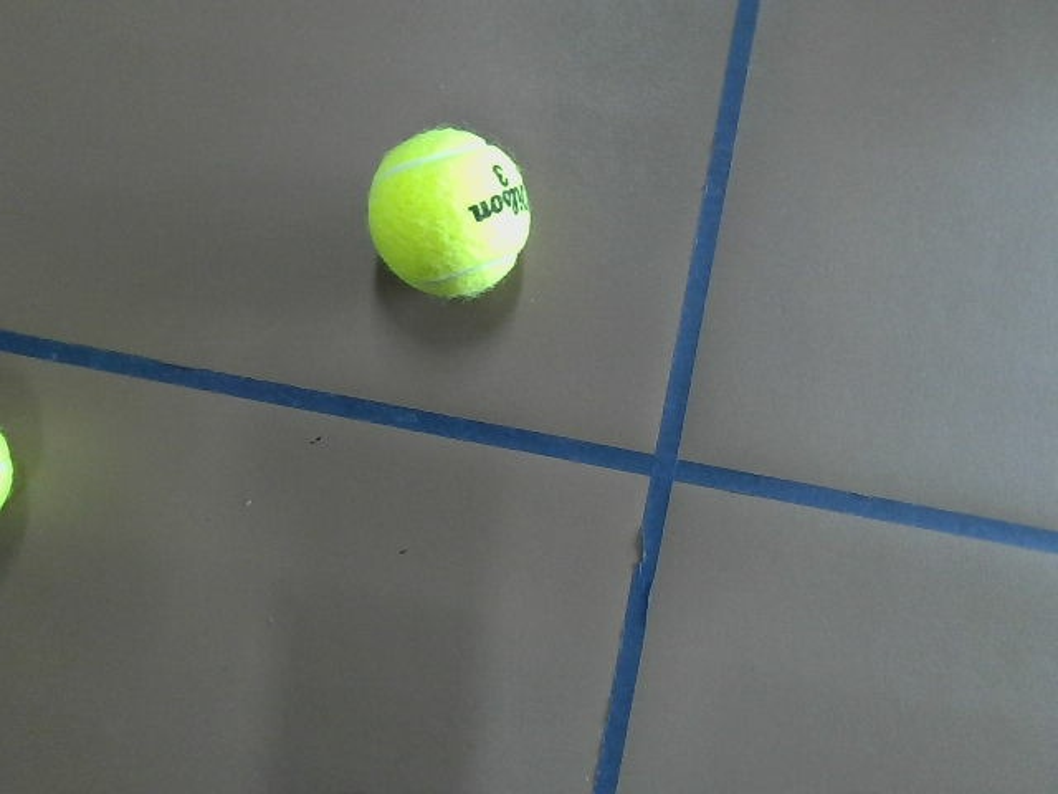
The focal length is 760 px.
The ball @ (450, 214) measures 6.5 centimetres across.
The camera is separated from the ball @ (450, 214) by 29.5 centimetres.
